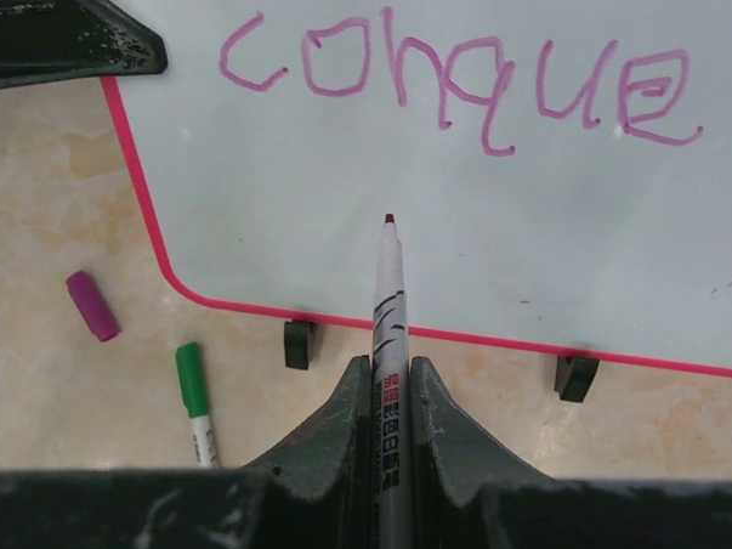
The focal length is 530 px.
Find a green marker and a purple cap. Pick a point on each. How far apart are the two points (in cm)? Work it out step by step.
Green marker: pixel (193, 383), depth ≈ 29.5 cm
Purple cap: pixel (91, 305), depth ≈ 29.8 cm
Offset in the image plane ≈ 7.4 cm
Depth offset = 29.8 - 29.5 = 0.3 cm
Distance = √(offset in the image plane² + depth offset²) = √(7.4² + 0.3²) = 7.4 cm
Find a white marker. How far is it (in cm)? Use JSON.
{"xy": [387, 286], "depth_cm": 15.9}
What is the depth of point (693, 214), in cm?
21.2
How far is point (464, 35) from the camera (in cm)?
17.3
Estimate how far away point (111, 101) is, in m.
0.20
